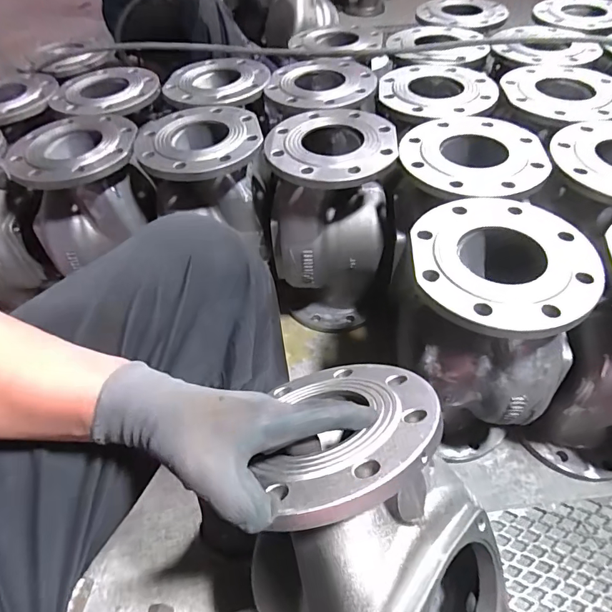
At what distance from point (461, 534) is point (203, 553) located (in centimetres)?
44.4

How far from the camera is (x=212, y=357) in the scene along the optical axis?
1.297 ft

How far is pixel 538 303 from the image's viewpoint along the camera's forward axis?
0.462 metres

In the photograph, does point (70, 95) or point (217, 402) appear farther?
point (70, 95)

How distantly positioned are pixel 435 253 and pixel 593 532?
489 mm

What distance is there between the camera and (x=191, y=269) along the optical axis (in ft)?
1.175

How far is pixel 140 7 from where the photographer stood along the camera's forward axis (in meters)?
1.193

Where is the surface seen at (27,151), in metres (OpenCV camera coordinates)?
(-0.453, -0.252, 0.719)

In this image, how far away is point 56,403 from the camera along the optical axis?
0.298m

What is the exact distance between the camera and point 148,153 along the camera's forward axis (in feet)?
2.285

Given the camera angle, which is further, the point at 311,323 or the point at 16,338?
the point at 311,323

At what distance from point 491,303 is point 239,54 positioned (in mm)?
775

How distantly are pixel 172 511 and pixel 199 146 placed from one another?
58.7 cm

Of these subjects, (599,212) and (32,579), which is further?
(599,212)

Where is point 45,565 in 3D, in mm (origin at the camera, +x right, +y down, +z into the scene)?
(-199, 198, 335)

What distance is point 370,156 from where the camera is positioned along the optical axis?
2.162 ft

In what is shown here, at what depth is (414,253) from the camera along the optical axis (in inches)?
20.66

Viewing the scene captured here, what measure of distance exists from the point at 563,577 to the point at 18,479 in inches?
26.81

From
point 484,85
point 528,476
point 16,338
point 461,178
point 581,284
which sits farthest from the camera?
point 484,85

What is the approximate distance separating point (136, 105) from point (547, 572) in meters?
1.023

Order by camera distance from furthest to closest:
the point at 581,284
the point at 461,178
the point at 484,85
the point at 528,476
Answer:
the point at 484,85, the point at 528,476, the point at 461,178, the point at 581,284

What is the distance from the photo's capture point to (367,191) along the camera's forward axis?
745 millimetres

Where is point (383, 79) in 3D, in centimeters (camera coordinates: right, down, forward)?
(14.2, -41.8, 81.6)
